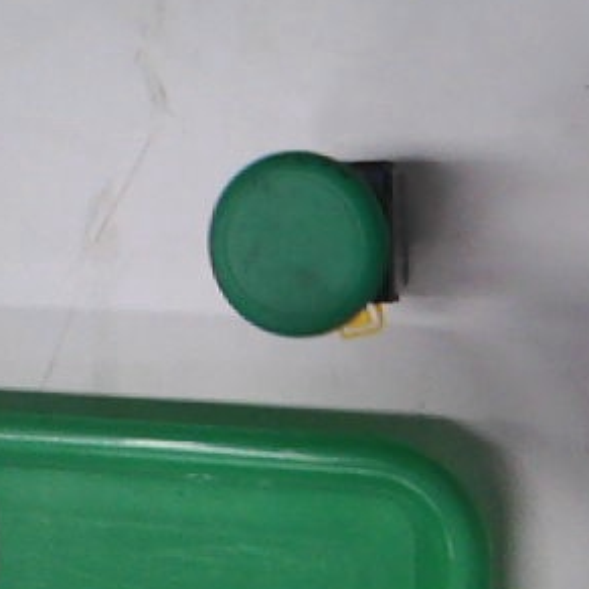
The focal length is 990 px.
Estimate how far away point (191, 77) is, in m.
0.29
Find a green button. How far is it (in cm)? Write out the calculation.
Location: (300, 225)
Endpoints: (299, 152), (299, 334)
Span in pixels = 334 - 152 = 182 px
Physical span ≈ 3.8 cm
Depth = focal length * physical span / span in pixels = 990 * 3.8 / 182 = 20.7 cm
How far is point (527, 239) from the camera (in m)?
0.27
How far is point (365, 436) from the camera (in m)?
0.26
